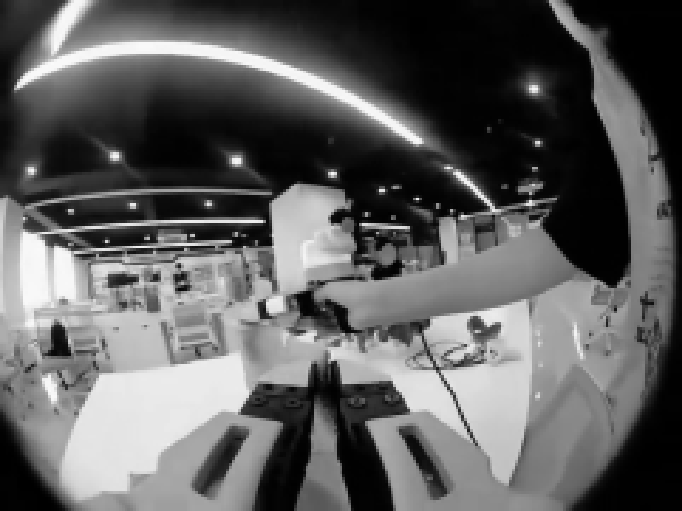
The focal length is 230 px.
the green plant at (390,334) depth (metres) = 0.79
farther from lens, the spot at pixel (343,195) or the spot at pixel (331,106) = spot at pixel (343,195)
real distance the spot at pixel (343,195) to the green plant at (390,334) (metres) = 3.86
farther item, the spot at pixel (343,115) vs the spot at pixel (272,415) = spot at pixel (343,115)
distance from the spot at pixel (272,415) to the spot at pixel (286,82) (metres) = 2.70
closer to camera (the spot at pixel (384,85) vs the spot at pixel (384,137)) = spot at pixel (384,85)
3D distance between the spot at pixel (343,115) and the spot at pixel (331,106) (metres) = 0.23
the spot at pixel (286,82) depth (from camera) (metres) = 1.85
